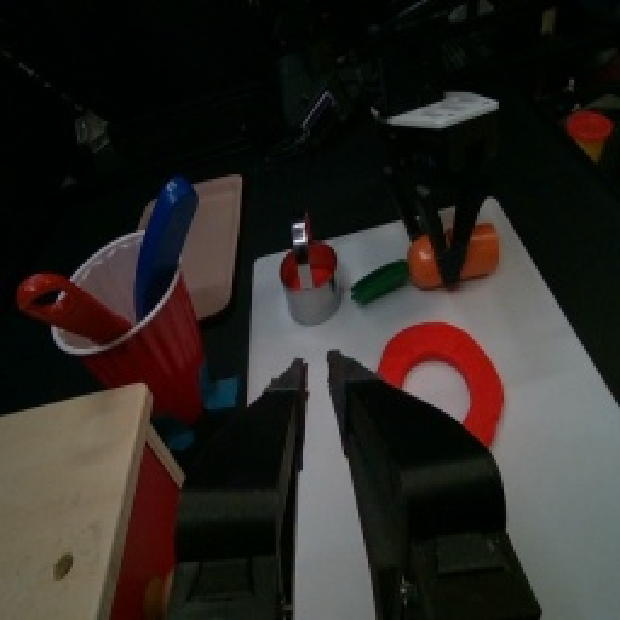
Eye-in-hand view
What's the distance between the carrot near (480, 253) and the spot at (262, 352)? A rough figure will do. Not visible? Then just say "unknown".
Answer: 20cm
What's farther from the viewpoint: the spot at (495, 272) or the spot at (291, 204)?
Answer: The spot at (291, 204)
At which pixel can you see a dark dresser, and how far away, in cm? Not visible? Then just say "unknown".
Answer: unknown
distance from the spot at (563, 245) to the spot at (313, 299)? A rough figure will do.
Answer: 23cm
